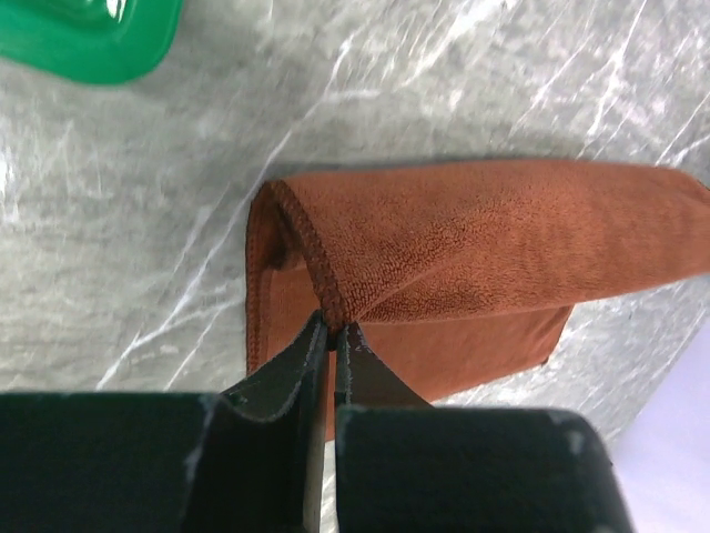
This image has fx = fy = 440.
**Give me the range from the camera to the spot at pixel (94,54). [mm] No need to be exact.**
About 99 millimetres

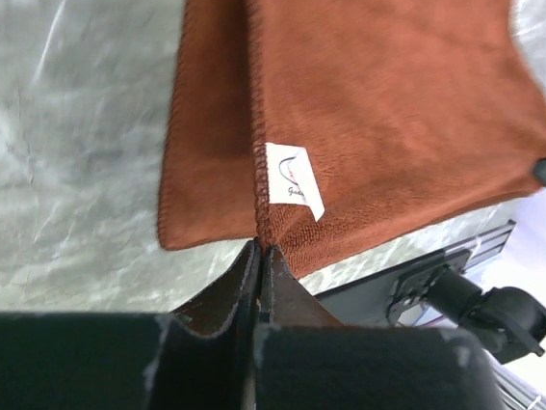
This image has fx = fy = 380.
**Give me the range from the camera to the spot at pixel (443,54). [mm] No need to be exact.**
About 286 millimetres

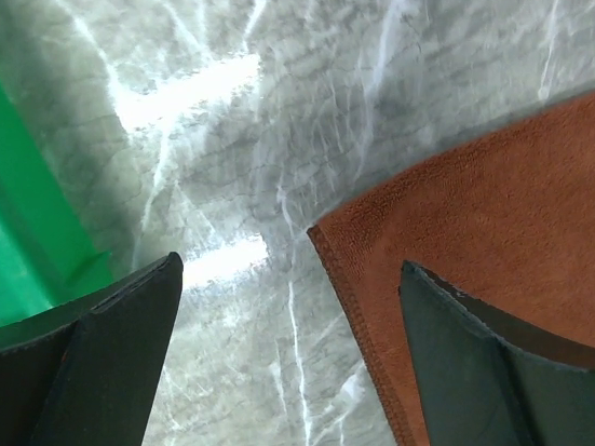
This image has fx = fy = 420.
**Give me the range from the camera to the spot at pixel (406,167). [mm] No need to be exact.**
About 192 millimetres

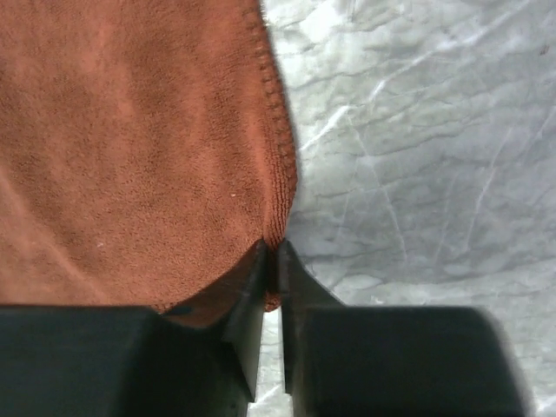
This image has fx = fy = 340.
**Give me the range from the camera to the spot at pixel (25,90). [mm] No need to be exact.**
About 136 millimetres

